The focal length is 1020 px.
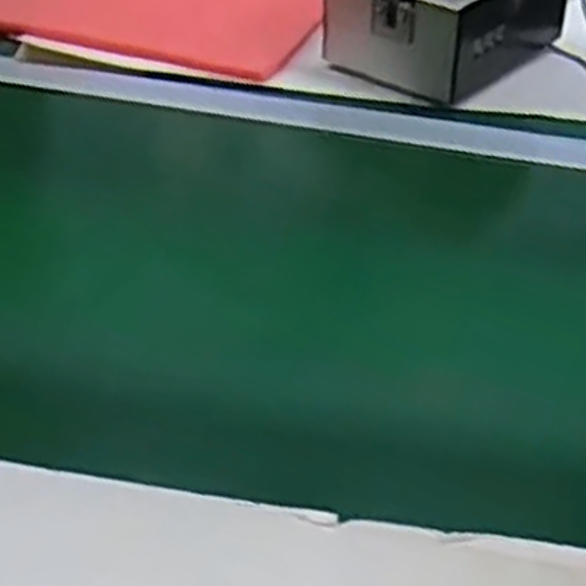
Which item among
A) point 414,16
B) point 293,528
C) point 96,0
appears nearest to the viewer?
point 293,528

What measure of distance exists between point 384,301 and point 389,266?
4.6 cm

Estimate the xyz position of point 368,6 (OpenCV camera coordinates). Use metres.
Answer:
(0.059, -0.219, 0.795)

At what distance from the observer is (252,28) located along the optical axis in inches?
38.66

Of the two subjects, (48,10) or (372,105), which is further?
(48,10)

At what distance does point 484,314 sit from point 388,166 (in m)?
0.220

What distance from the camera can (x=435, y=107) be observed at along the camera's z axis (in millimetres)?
794

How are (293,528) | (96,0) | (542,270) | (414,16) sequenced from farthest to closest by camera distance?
(542,270)
(96,0)
(414,16)
(293,528)

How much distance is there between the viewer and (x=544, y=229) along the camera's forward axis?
1229 millimetres

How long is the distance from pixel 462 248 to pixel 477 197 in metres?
0.068

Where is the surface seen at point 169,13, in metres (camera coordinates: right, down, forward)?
(-0.114, -0.262, 0.992)

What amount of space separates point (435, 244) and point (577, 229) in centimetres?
17.6

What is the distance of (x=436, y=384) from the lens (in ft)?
4.256

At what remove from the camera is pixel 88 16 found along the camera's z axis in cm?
99.9

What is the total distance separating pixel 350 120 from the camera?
31.88 inches

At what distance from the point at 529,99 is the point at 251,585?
20.37 inches

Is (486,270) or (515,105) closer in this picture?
(515,105)

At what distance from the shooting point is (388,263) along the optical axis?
50.35 inches

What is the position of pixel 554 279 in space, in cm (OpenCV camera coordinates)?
(32.2, -1.7, 123.3)

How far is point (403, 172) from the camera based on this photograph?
4.064ft

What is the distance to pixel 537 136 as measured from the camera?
786 millimetres

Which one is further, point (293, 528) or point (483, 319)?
point (483, 319)

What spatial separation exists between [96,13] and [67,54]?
0.181m
